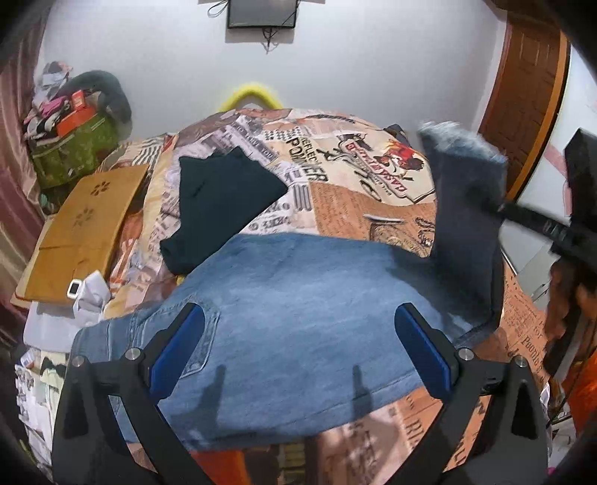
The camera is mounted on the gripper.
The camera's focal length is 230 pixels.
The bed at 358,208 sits 415 mm from the camera.
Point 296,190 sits 389 mm from the camera.
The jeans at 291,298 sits 236 mm from the camera.
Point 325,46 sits 1075 mm from the camera.
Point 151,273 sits 340 mm from the camera.
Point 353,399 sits 152 mm from the camera.
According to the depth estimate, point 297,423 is 135 mm from the camera.
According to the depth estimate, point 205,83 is 1112 mm from the camera.
